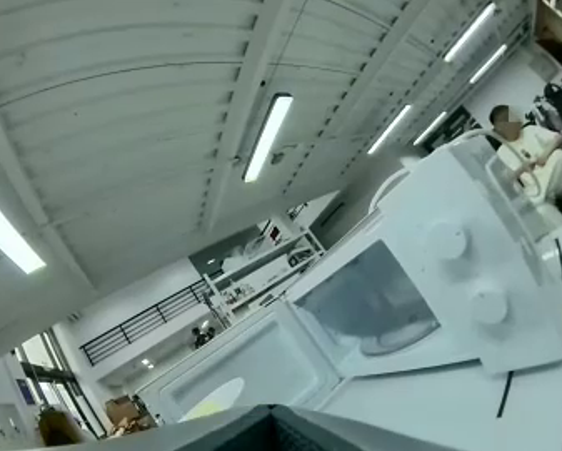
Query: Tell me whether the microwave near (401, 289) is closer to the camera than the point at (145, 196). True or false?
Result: True
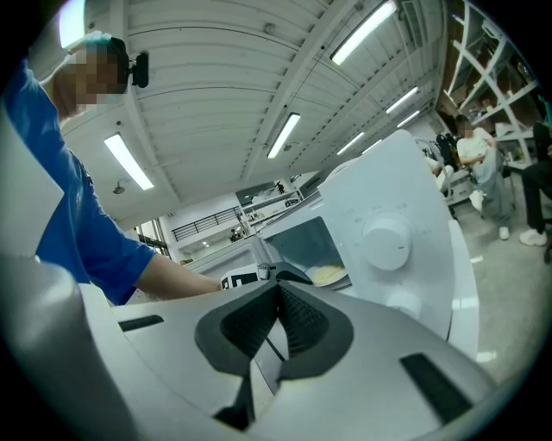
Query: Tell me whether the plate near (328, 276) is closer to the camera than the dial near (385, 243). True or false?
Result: False
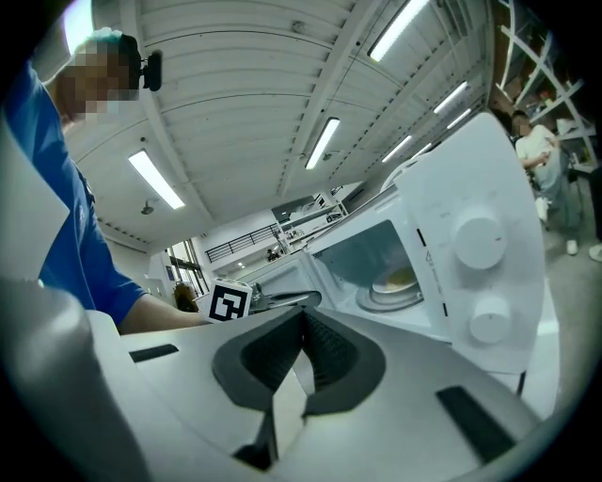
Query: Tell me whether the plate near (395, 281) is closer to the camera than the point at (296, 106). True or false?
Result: True
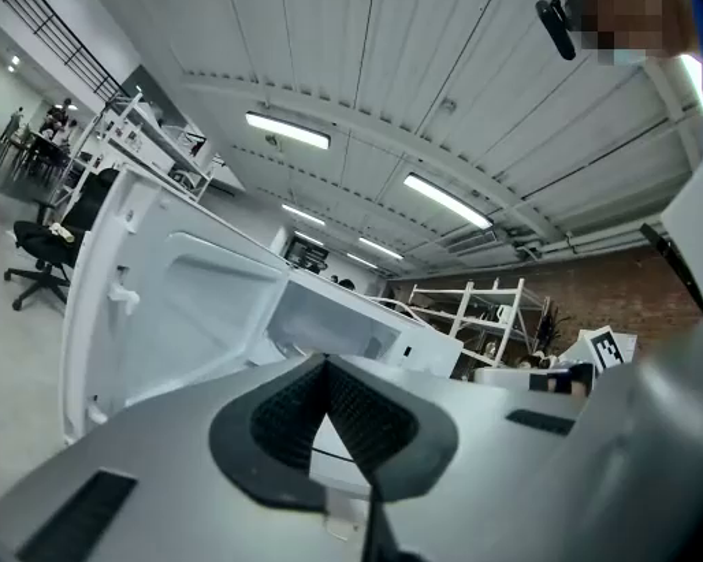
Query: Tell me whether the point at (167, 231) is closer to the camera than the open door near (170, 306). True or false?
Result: True
